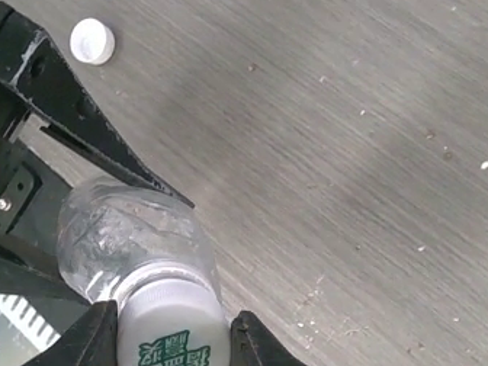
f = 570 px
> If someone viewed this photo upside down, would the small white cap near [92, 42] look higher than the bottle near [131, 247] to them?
No.
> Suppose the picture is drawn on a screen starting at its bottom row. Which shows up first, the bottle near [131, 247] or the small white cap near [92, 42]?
The bottle.
